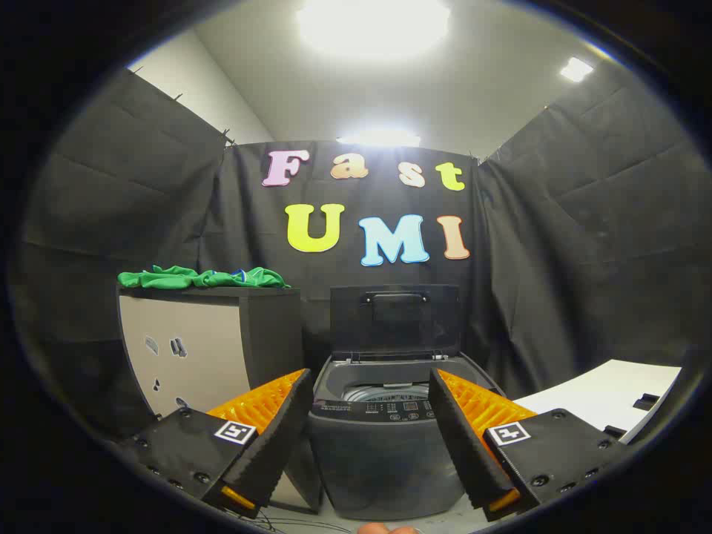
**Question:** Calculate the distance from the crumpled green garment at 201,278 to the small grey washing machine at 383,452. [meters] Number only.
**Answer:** 0.42

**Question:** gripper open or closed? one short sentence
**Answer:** The gripper is open.

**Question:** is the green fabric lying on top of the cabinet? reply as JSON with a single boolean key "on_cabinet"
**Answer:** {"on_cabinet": true}

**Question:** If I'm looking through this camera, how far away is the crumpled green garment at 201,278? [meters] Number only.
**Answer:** 0.33

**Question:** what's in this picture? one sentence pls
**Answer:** A wide-angle gripper view of a dark top-loading washing machine with its lid up, next to a cabinet with crumpled green fabric on top, in a black-curtained space with colorful letters on the back wall.

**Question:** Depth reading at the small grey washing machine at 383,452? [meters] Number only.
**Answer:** 0.26

